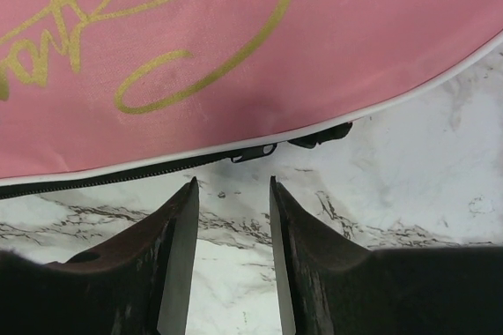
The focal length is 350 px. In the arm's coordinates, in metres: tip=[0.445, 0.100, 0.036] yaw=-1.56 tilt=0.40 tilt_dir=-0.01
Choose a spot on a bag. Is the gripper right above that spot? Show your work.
Bag: at (128, 55)
Spot straight below the gripper: (234, 167)
Offset right in the picture ≈ -0.029 m
Offset up in the picture ≈ 0.061 m
Picture right, in the arm's axes = (cos(yaw), sin(yaw)) = (cos(-1.56), sin(-1.56)) = (0.011, -1.000)
Picture up, in the arm's axes = (-sin(yaw), cos(yaw)) = (1.000, 0.011)
Move = offset right × picture right + offset up × picture up = -0.029 × (0.011, -1.000) + 0.061 × (1.000, 0.011) = (0.061, 0.030) m
Goal = tip + move = (0.445, 0.100) + (0.061, 0.030) = (0.506, 0.130) m
Distance to move = √(0.061² + 0.030²) = 0.068 m
Lined up (within 0.02 m)? 0.068 ≥ 0.02, so no
